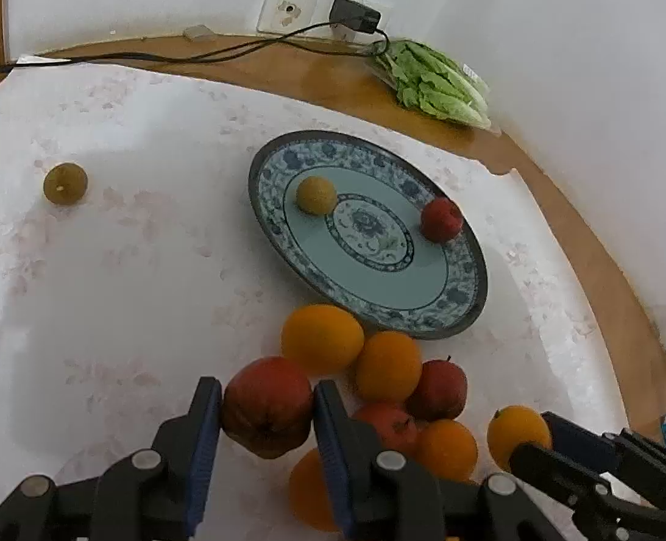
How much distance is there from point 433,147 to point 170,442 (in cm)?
41.1

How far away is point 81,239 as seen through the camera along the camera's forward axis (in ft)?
0.51

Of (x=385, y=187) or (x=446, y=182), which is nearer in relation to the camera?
(x=385, y=187)

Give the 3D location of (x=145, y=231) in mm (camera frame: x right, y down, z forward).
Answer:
(-96, -21, 176)

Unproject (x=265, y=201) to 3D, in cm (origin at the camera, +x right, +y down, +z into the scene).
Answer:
(-3.8, -3.9, 20.9)

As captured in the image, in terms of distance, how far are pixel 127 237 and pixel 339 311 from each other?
113mm

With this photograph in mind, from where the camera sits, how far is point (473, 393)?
0.21m

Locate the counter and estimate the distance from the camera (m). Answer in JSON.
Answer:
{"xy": [328, 78], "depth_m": 0.424}

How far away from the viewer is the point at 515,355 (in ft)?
0.81

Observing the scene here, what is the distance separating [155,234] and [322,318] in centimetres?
9.8

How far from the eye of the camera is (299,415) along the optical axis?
0.343ft

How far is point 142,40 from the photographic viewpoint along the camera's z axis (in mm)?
334

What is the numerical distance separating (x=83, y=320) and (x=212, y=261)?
72 millimetres

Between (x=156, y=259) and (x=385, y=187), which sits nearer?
(x=156, y=259)

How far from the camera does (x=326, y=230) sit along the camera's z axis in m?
0.23

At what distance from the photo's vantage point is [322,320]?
15.7cm

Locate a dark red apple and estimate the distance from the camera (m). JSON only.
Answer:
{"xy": [269, 406], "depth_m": 0.101}

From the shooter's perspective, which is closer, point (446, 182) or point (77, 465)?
point (77, 465)

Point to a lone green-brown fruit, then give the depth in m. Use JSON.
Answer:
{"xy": [64, 183], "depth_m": 0.152}

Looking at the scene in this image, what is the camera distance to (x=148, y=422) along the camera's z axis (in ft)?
0.41
